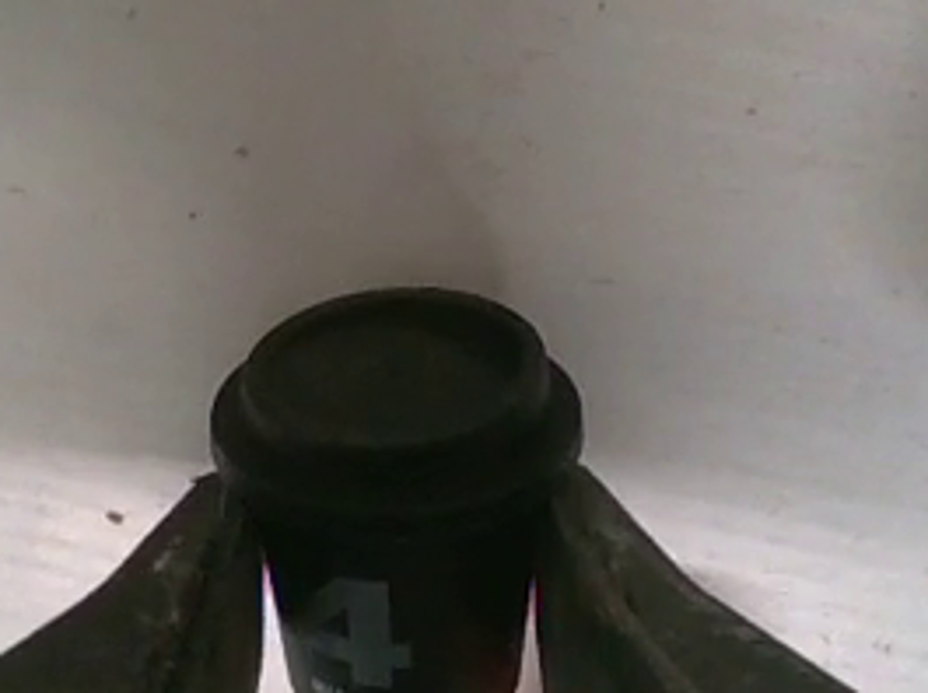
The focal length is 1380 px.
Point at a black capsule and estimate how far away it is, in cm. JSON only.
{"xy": [397, 453], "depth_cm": 11.9}
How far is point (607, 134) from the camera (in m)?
0.143
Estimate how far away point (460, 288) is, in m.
0.149
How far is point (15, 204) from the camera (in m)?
0.149
